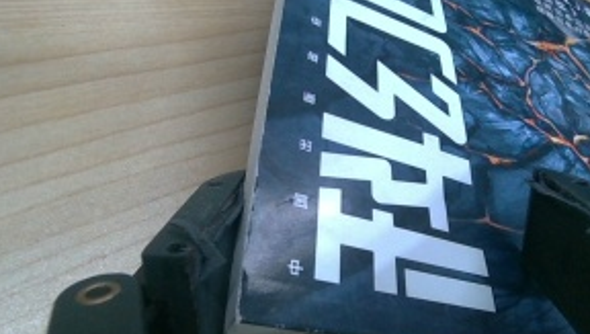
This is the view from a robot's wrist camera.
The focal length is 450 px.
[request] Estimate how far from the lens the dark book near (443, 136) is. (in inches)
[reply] Looks like 3.8in.
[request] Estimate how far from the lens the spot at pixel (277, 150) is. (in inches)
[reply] Looks like 3.0in.
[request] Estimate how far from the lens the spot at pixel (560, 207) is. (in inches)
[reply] Looks like 3.0in.
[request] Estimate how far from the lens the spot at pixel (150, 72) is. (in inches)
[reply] Looks like 6.1in.
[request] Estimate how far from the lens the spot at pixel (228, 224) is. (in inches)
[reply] Looks like 3.0in.
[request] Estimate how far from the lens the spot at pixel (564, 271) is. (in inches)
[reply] Looks like 2.9in.
